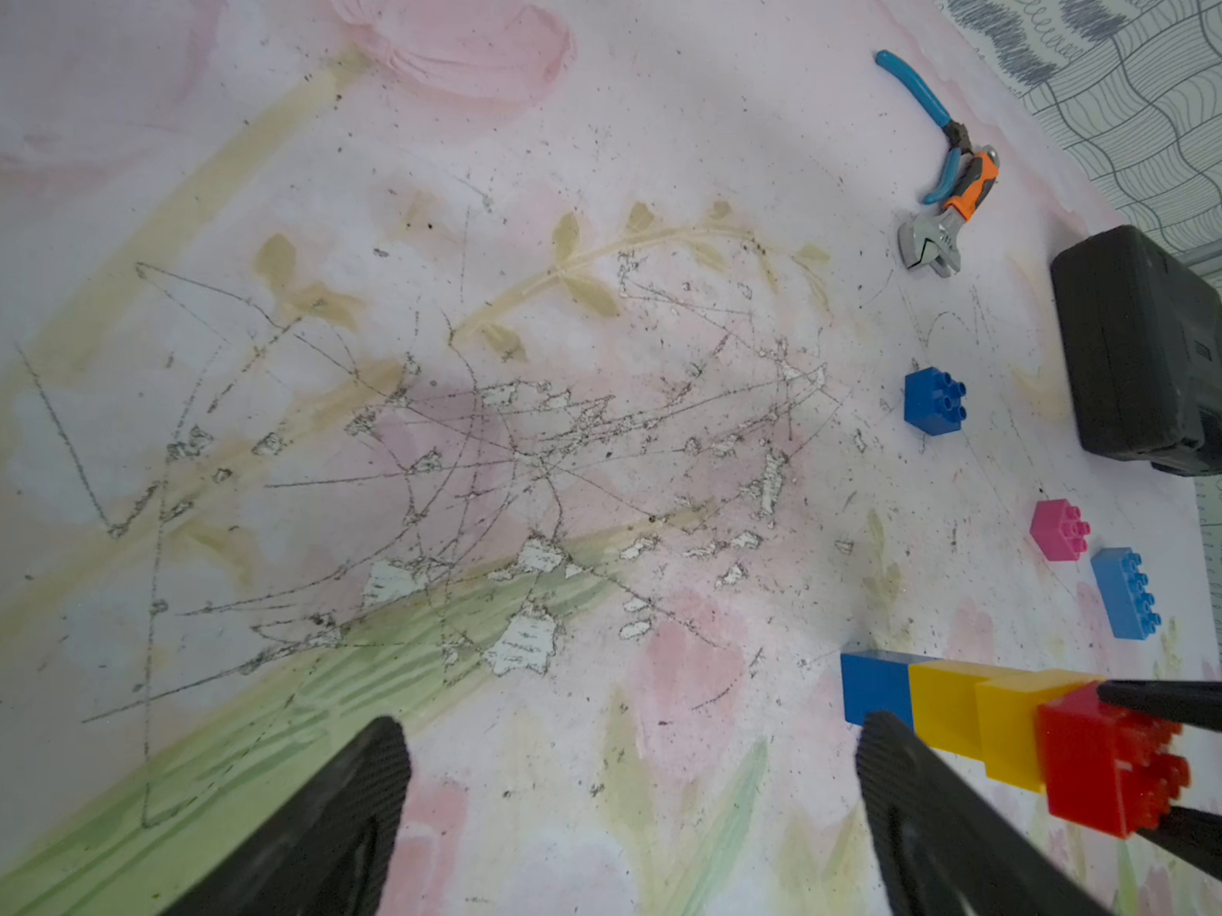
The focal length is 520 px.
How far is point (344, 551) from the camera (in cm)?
17.4
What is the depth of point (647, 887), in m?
0.203
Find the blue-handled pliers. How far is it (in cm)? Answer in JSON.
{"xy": [915, 89], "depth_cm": 42.3}
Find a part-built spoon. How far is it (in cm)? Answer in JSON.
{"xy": [968, 714], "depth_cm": 21.4}
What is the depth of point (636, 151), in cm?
26.9
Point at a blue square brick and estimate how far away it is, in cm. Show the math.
Position in the image: (933, 402)
Edge pixels: (935, 368), (935, 435)
Apparent size = 435 - 368 = 67 px
Actual size ~ 4.1 cm
Distance from the camera = focal length * actual size / apparent size = 520 * 4.1 / 67 = 31.8 cm
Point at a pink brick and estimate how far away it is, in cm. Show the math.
Position in the image: (1060, 528)
Edge pixels: (1060, 499), (1060, 561)
Apparent size = 561 - 499 = 62 px
Actual size ~ 4.4 cm
Distance from the camera = focal length * actual size / apparent size = 520 * 4.4 / 62 = 36.9 cm
